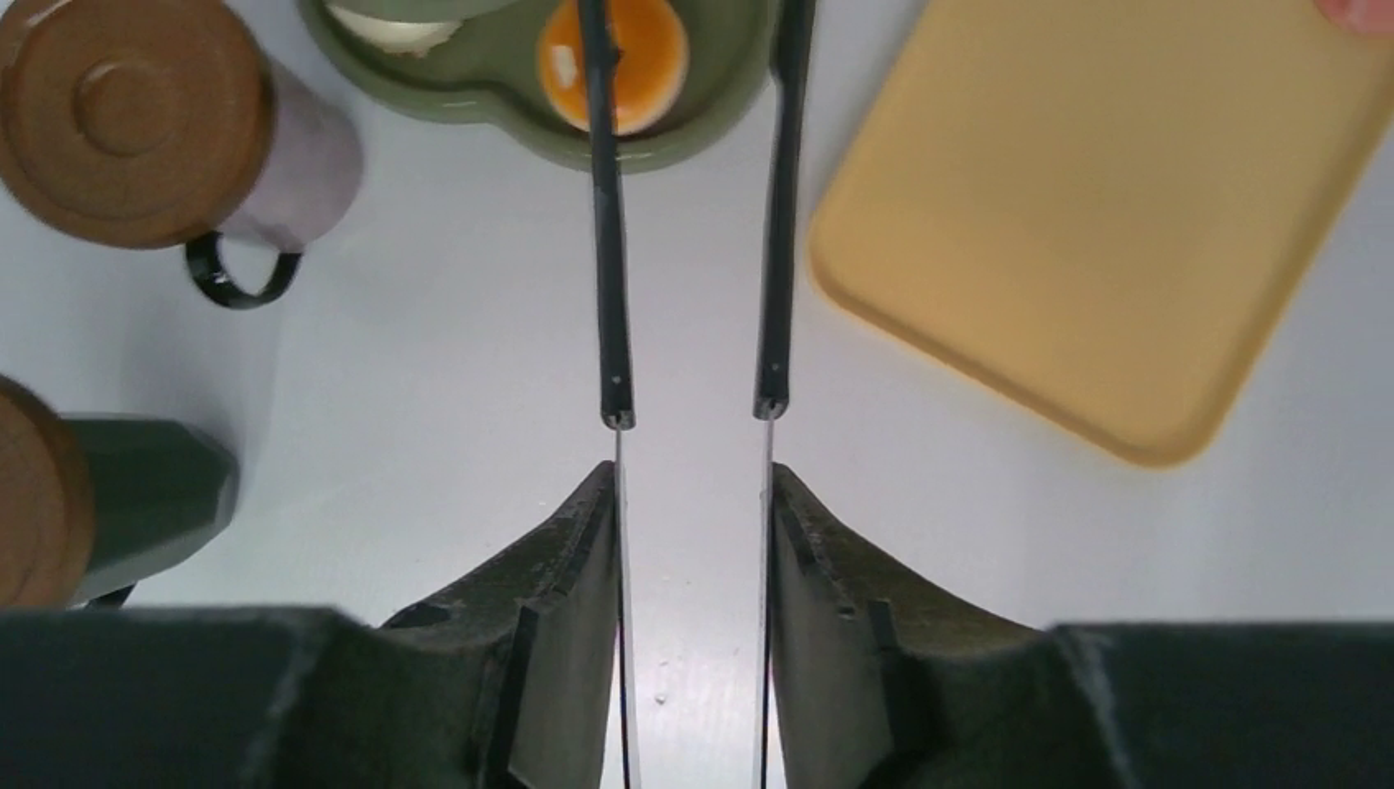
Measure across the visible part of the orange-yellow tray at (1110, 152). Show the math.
Actual size ≈ 22.5 cm
Edges: (900, 59), (1301, 274)
Size in pixels = √((1301 − 900)² + (274 − 59)²) = 455 px
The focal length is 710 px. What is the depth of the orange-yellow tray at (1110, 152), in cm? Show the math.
Depth = focal length × actual size / size in pixels = 710 × 22.5 / 455 = 35.1 cm
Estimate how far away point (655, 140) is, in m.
0.341
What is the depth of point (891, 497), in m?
0.355
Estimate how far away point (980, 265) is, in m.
0.351
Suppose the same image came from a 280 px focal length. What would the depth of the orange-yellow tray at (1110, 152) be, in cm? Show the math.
Depth = focal length × actual size / size in pixels = 280 × 22.5 / 455 = 13.8 cm
